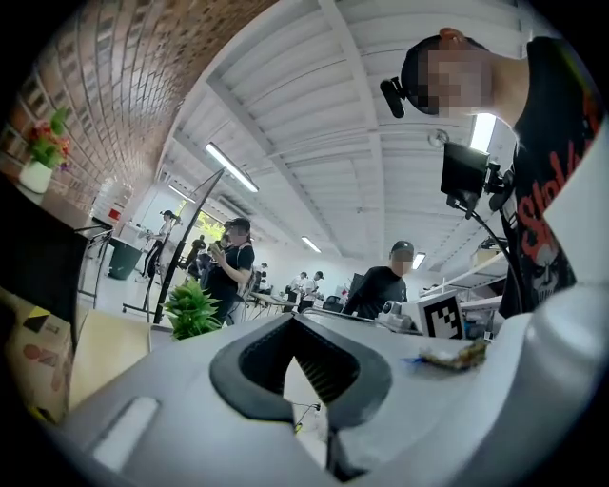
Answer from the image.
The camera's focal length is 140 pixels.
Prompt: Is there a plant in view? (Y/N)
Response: Y

